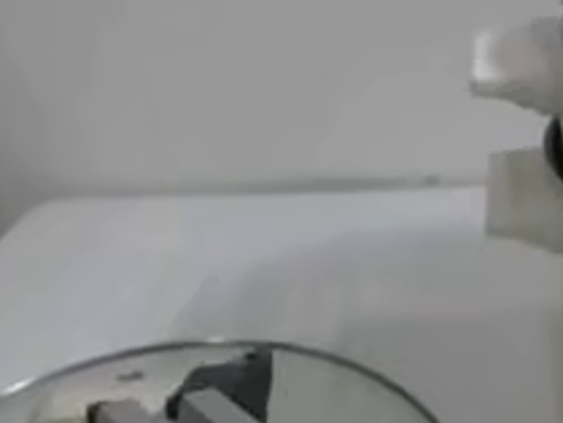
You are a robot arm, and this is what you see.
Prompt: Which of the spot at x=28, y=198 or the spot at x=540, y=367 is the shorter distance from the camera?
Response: The spot at x=540, y=367.

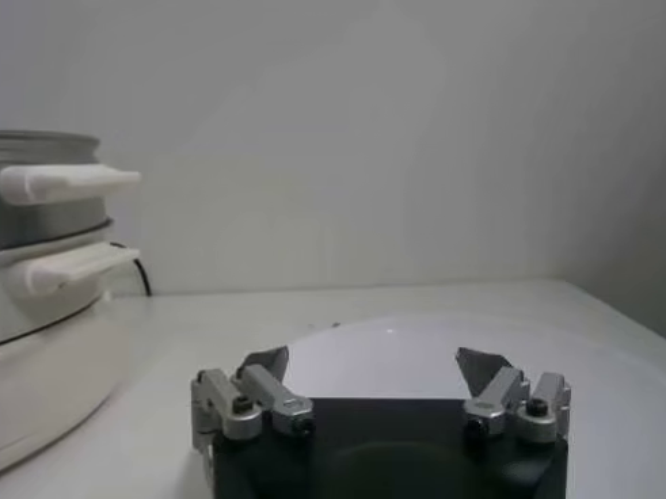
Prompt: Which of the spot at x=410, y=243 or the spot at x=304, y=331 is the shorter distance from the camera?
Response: The spot at x=304, y=331.

